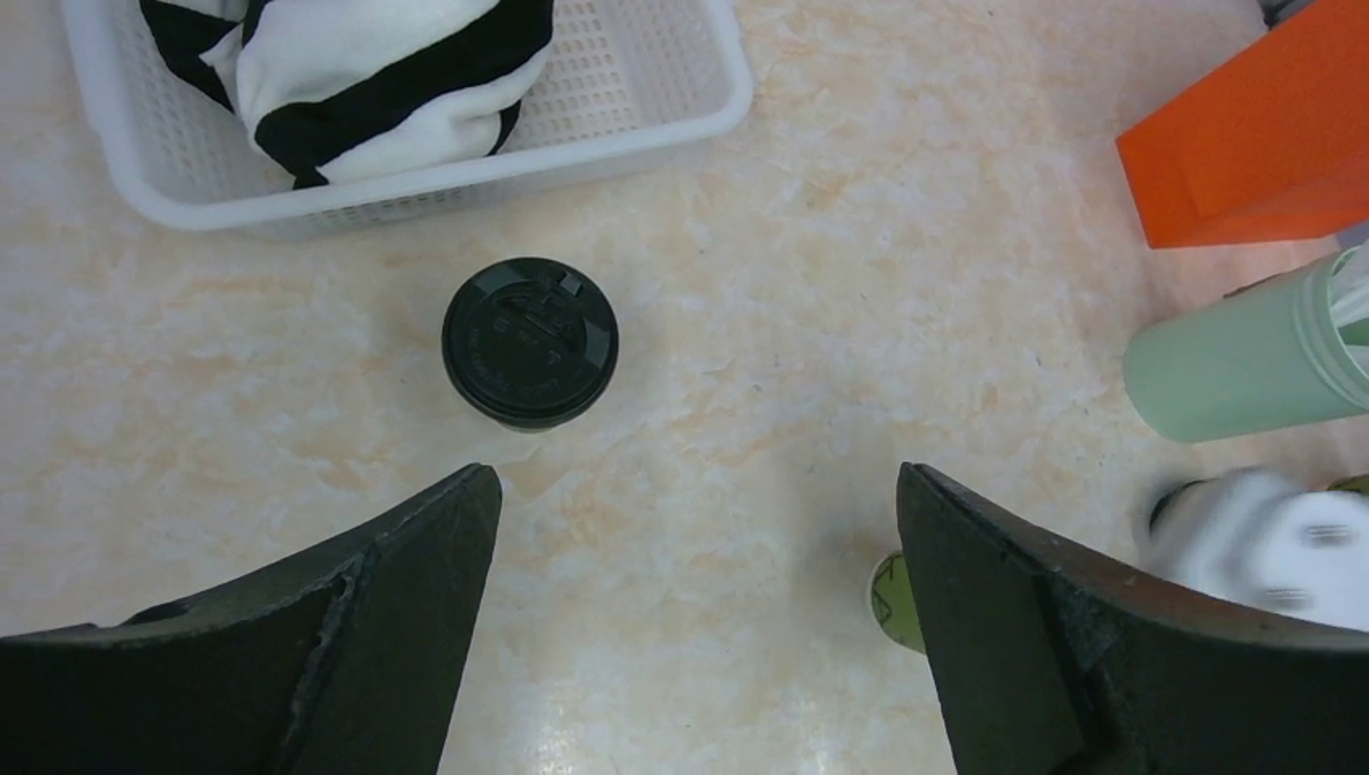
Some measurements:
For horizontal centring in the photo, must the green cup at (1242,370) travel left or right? Left.
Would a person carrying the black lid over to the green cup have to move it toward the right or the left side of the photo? Right.
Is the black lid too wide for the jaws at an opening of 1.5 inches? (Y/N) Y.
